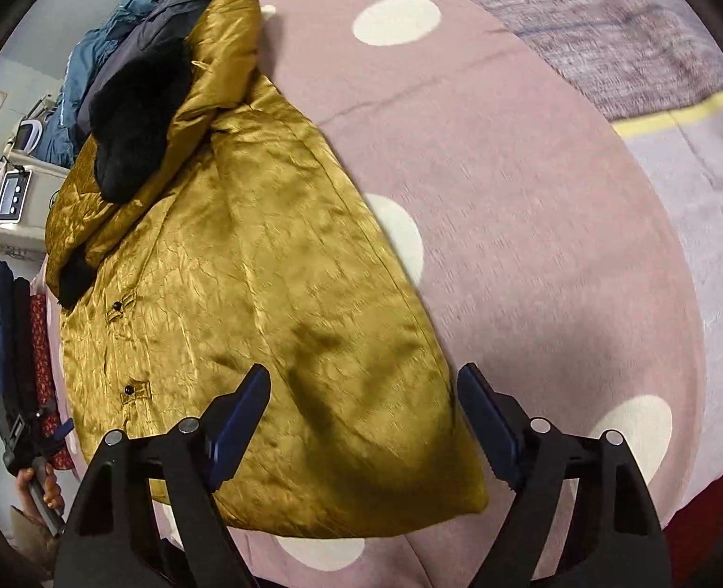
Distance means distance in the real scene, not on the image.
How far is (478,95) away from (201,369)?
23.3 cm

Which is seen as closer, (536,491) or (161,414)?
(536,491)

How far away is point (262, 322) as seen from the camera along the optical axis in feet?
0.485

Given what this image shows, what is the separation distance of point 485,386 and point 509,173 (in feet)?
0.328

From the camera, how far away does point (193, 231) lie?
0.170m

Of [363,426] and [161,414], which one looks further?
[161,414]

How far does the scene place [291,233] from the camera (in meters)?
0.147

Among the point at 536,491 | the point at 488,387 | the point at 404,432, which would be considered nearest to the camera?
the point at 536,491

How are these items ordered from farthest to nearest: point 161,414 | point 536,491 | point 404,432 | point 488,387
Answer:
point 161,414 > point 404,432 > point 488,387 > point 536,491

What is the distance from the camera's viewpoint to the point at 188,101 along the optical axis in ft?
0.477

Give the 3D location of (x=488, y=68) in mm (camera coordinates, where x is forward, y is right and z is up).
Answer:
(120, 77, 135)

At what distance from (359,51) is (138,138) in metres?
0.182

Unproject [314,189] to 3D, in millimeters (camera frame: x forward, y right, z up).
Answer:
(147, -25, 57)

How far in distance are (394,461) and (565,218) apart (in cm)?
14.4

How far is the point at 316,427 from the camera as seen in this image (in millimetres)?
137

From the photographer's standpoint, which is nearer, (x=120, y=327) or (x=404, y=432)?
(x=404, y=432)

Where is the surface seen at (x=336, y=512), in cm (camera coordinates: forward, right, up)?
(13.1, -1.5, -12.7)

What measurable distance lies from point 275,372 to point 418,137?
0.481 feet

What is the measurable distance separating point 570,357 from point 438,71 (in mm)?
173

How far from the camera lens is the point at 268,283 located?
14.7 centimetres

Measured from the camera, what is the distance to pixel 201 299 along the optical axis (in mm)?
162

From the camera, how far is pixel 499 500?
110 mm

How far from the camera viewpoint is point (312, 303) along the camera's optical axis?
0.463ft
